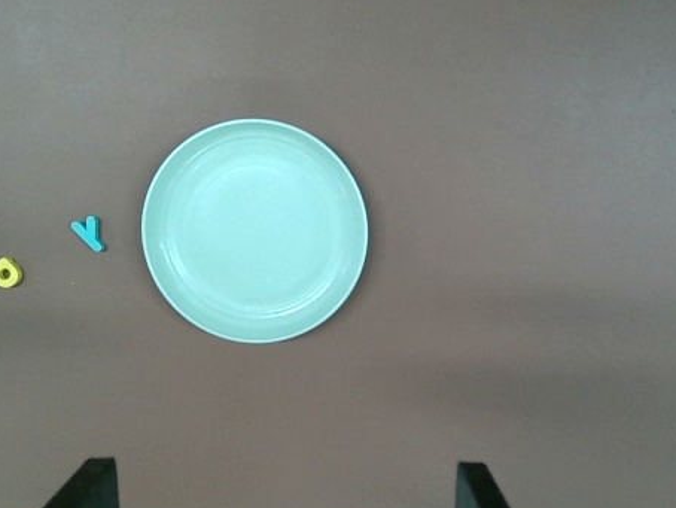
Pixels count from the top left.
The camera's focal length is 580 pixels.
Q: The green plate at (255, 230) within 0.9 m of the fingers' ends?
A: yes
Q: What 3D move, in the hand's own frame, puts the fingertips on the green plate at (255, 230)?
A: 0.054 m to the left; 0.049 m up; 0.370 m forward
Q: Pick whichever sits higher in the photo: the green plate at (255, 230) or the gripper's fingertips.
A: the green plate at (255, 230)
